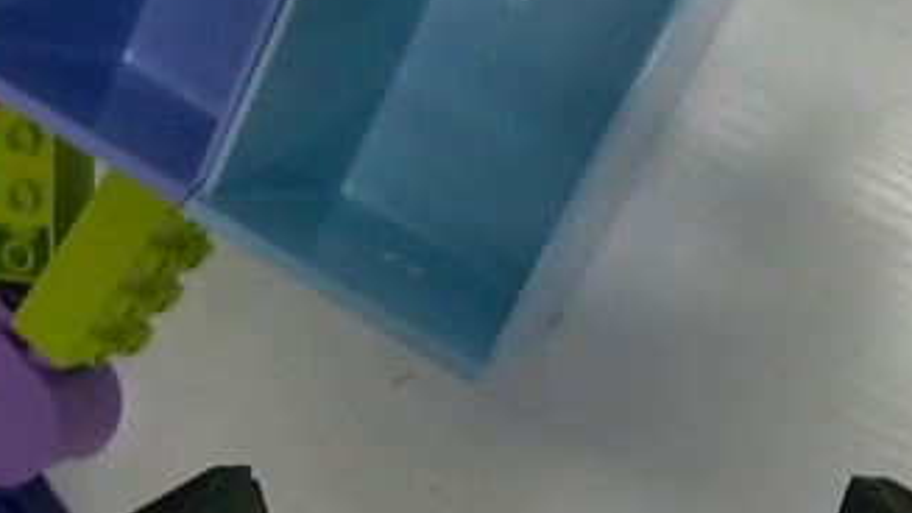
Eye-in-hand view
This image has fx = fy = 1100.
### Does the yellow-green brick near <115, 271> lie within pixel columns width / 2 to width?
No.

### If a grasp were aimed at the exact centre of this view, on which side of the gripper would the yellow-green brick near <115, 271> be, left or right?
Left.

